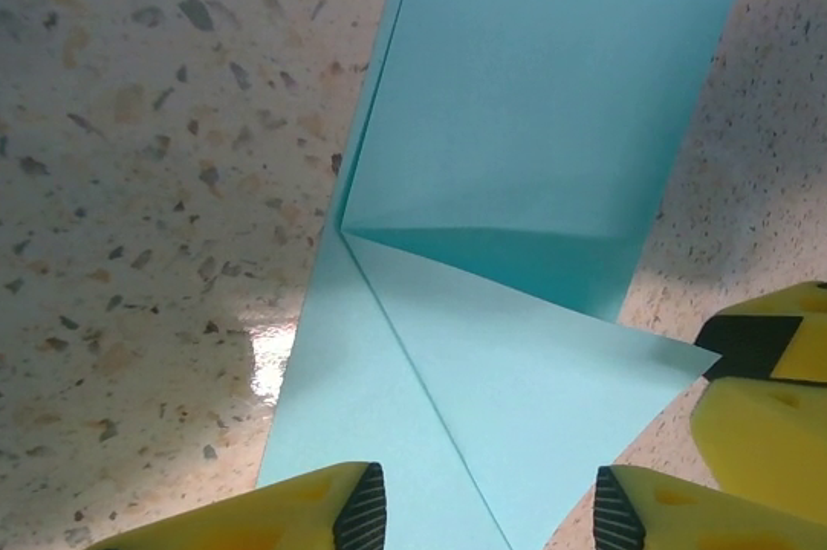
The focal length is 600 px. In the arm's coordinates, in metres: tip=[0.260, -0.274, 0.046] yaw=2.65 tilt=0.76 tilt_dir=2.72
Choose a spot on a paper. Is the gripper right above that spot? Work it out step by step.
Paper: at (548, 40)
Spot straight below the gripper: (364, 390)
Offset right in the picture ≈ 0.048 m
Offset up in the picture ≈ 0.063 m
Picture right, in the arm's axes = (cos(yaw), sin(yaw)) = (cos(2.65), sin(2.65)) = (-0.882, 0.472)
Picture up, in the arm's axes = (-sin(yaw), cos(yaw)) = (-0.472, -0.882)
Move = offset right * picture right + offset up * picture up = 0.048 * (-0.882, 0.472) + 0.063 * (-0.472, -0.882) = (-0.072, -0.033) m
Target = tip + move = (0.260, -0.274) + (-0.072, -0.033) = (0.188, -0.307) m
Length of the move = sqrt((-0.072)^2 + (-0.033)^2) = 0.079 m
Lined up (within 0.02 m)? 0.079 >= 0.02, so no
